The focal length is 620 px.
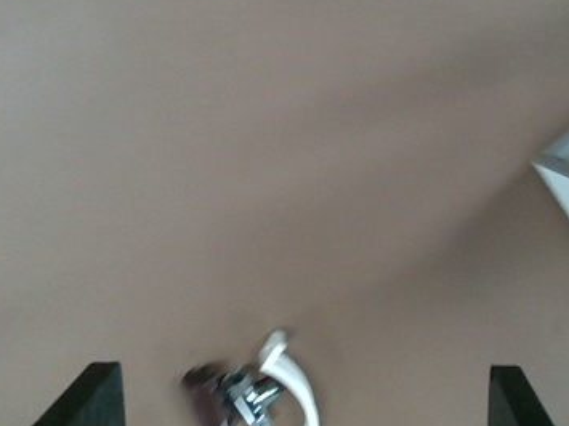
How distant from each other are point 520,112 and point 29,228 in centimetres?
40.8

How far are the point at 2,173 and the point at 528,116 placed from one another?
424 mm

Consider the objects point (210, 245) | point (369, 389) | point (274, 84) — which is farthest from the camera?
point (369, 389)

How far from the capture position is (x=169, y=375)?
0.55 metres

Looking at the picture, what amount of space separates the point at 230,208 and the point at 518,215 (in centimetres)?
25.6

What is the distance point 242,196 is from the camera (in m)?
0.51

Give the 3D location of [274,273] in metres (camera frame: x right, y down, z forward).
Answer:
(-0.007, 0.049, 0.529)

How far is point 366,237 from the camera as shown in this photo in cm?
53.1

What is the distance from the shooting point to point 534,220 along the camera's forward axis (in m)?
0.55

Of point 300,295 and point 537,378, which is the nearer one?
point 300,295

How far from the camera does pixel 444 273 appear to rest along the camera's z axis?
0.55 meters

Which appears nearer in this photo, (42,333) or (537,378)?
(42,333)

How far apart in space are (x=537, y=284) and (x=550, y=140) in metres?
0.14

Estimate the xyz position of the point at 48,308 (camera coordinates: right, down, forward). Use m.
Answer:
(-0.184, 0.074, 0.515)

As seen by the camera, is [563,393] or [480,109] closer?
[480,109]

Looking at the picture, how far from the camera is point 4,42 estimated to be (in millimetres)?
452

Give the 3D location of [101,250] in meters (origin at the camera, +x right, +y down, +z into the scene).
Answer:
(-0.142, 0.028, 0.506)

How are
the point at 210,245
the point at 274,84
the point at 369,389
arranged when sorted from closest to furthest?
the point at 274,84 < the point at 210,245 < the point at 369,389

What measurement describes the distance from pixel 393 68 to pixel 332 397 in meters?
0.30

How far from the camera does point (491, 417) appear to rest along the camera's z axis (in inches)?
5.75

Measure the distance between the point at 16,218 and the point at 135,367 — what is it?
0.15 m

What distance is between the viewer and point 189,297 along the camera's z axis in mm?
526

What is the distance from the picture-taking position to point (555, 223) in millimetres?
550
